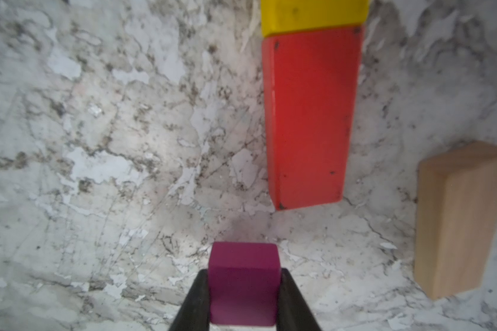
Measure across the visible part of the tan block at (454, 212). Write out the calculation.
Actual size ~ 9.1 cm
Edge pixels: (431, 298), (473, 143)
Size in the image = sqrt((473 - 431)**2 + (298 - 143)**2) = 161 px
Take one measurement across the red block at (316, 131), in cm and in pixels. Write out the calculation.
Actual size ~ 5.9 cm
Edge pixels: (312, 31), (319, 203)
Size in the image = sqrt((319 - 312)**2 + (203 - 31)**2) = 172 px
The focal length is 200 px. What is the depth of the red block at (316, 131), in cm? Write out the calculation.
Distance from the camera = focal length * actual size / size in the image = 200 * 5.9 / 172 = 6.9 cm
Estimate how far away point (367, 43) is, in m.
0.075
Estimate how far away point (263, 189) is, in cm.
9.8
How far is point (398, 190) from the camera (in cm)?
10.4
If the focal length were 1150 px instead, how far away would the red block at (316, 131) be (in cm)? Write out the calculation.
Distance from the camera = focal length * actual size / size in the image = 1150 * 5.9 / 172 = 39.4 cm
